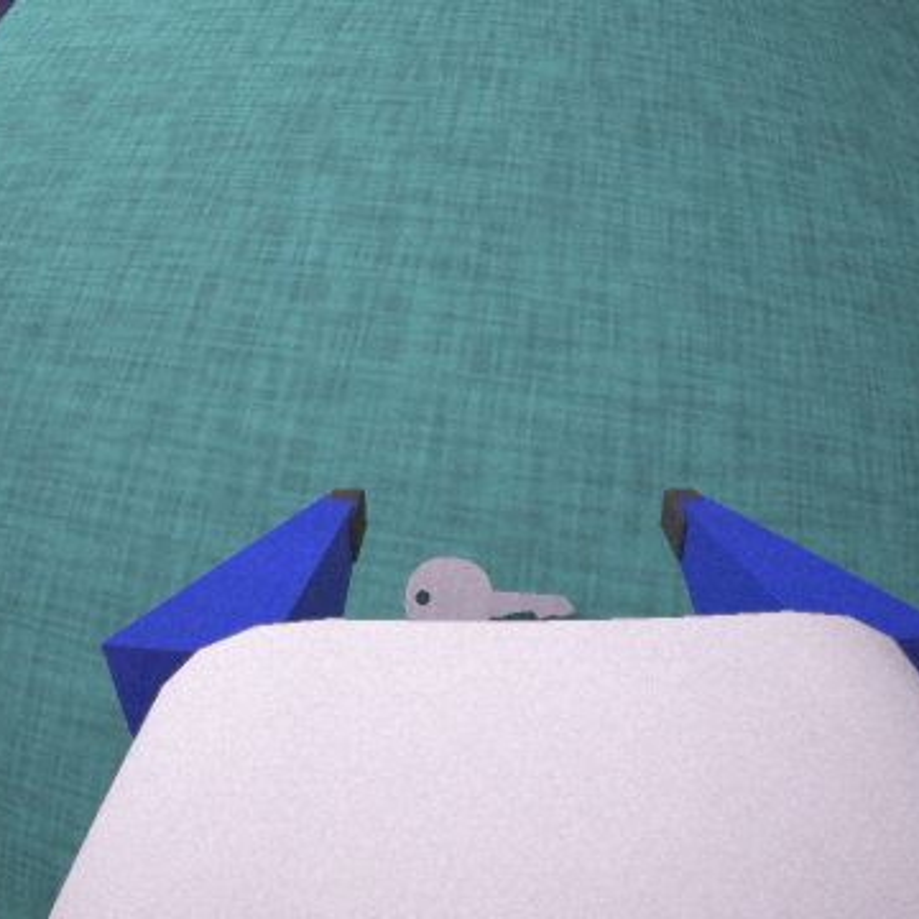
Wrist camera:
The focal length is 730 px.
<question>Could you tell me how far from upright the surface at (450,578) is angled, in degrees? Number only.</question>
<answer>90</answer>
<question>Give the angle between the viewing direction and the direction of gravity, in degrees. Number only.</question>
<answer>21</answer>
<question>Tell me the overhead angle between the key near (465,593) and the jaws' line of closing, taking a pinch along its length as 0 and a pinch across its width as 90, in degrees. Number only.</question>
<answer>4</answer>
